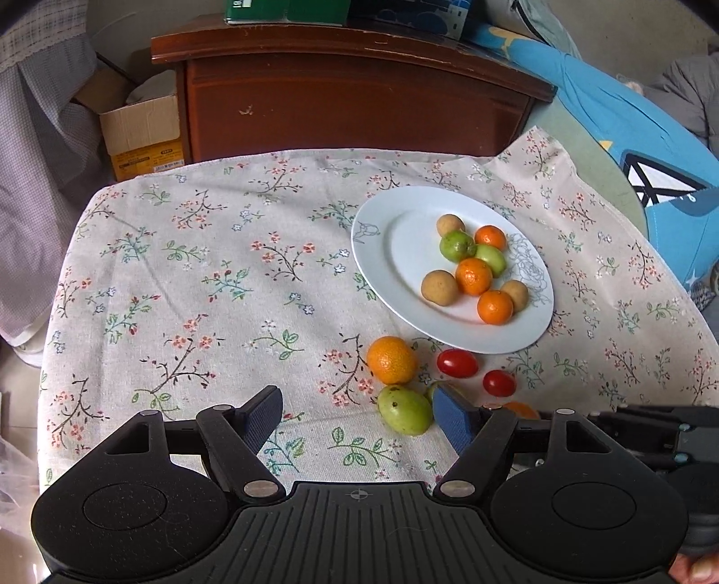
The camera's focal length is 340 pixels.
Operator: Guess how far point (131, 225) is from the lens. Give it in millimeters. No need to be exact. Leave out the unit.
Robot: 261
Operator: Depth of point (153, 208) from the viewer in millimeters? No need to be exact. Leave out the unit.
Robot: 279
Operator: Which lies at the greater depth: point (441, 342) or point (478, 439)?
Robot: point (441, 342)
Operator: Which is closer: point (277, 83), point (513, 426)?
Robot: point (513, 426)
